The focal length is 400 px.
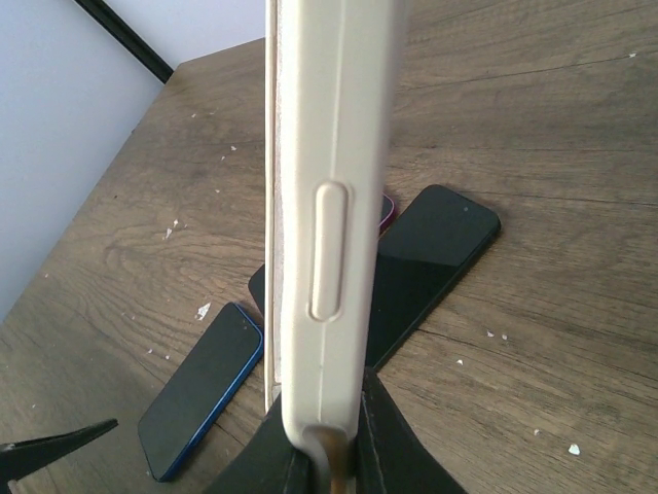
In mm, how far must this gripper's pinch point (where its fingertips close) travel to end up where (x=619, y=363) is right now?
184

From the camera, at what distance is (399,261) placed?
0.972ft

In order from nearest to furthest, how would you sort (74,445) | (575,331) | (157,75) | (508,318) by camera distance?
1. (575,331)
2. (508,318)
3. (74,445)
4. (157,75)

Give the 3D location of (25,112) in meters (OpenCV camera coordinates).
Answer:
(-0.545, -0.242, 0.717)

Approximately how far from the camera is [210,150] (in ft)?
1.876

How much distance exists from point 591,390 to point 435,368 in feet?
0.272

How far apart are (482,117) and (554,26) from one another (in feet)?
0.337

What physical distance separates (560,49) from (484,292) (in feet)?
0.711

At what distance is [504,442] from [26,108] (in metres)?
0.888

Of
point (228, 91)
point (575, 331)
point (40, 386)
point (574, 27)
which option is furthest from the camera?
point (228, 91)

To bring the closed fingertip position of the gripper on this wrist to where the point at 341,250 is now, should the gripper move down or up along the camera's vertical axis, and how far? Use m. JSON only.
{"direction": "up", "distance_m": 0.034}

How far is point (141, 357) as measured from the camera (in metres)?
0.423

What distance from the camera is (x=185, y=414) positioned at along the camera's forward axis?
0.338 m

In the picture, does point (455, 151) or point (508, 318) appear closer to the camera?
point (508, 318)

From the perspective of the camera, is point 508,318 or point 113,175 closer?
point 508,318

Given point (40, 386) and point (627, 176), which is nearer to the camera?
point (627, 176)

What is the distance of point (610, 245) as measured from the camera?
9.11 inches

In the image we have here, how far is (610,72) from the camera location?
0.938 ft

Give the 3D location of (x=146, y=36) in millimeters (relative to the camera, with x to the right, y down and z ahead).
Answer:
(-370, -431, 814)

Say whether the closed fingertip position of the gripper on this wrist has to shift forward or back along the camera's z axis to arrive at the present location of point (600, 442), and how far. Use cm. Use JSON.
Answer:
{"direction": "forward", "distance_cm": 9.7}

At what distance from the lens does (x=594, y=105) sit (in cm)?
28.0

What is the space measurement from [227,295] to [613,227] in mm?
318

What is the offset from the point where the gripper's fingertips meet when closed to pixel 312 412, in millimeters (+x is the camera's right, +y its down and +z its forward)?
(-4, -11, -37)

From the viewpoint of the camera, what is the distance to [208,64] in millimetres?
755

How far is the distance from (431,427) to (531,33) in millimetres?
334

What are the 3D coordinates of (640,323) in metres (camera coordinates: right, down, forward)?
(0.162, 0.040, 0.206)

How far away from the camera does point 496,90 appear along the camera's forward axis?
1.106 ft
